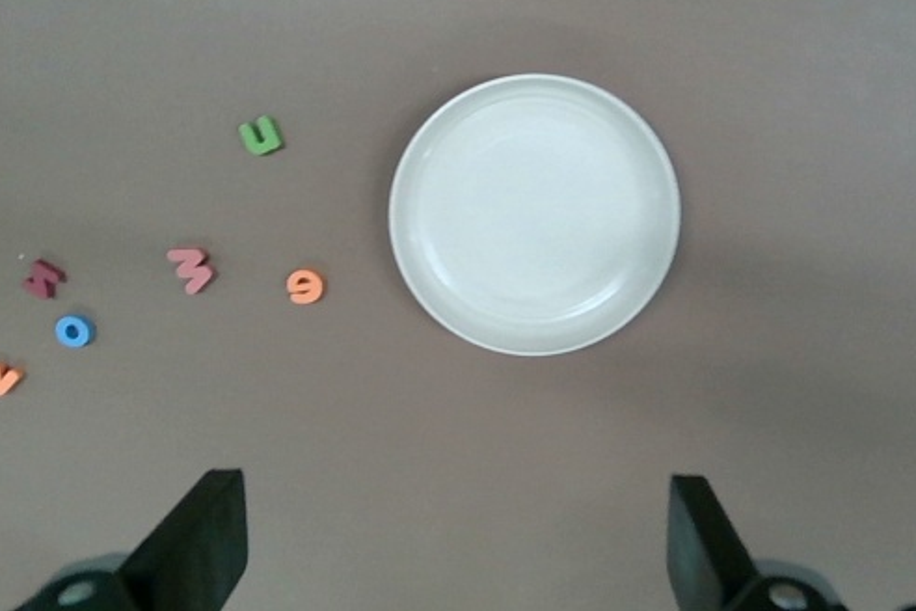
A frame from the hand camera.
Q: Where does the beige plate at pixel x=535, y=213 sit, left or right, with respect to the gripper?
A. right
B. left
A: A
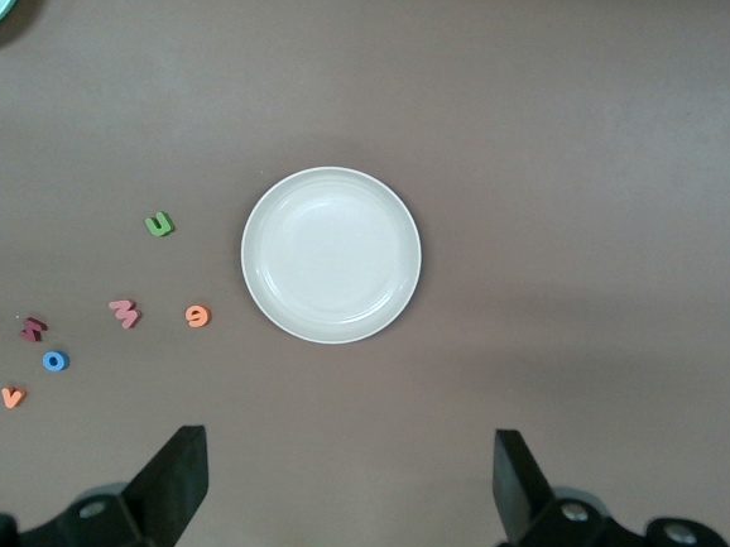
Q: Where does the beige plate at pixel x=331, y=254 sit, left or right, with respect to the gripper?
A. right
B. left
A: B
